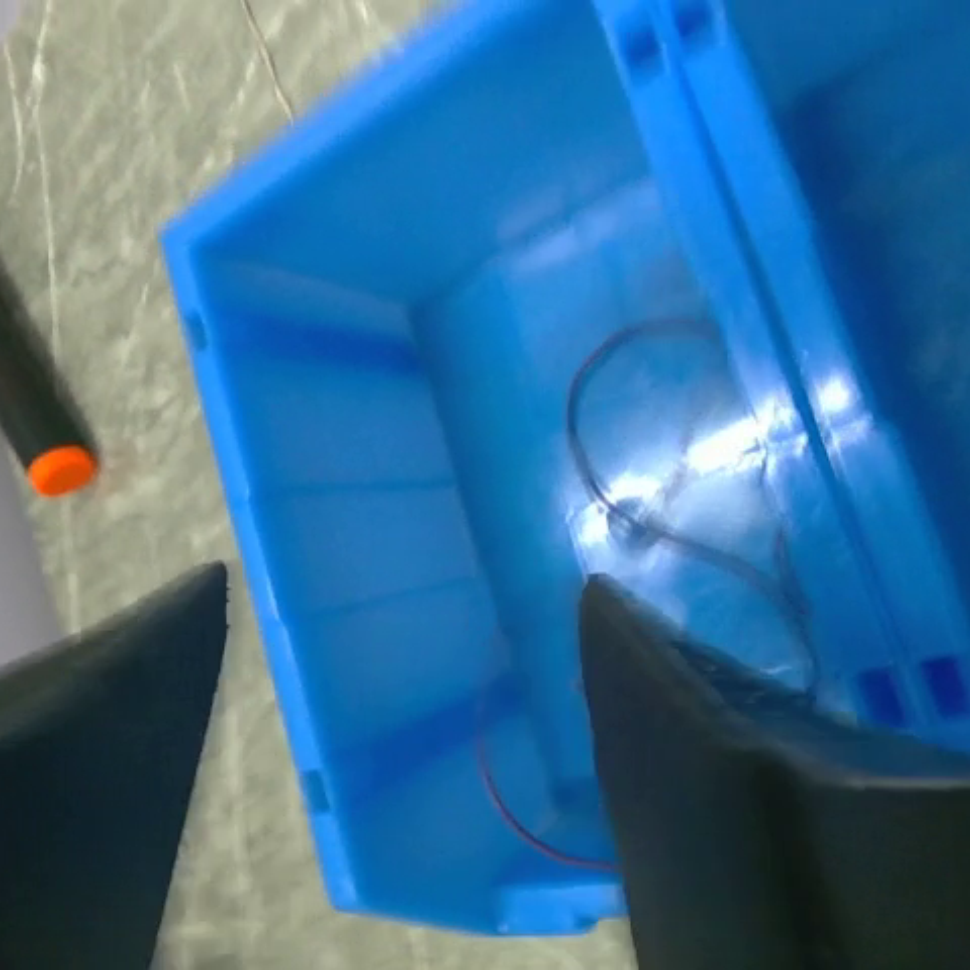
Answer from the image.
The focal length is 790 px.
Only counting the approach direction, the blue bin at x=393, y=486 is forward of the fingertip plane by 10 cm.
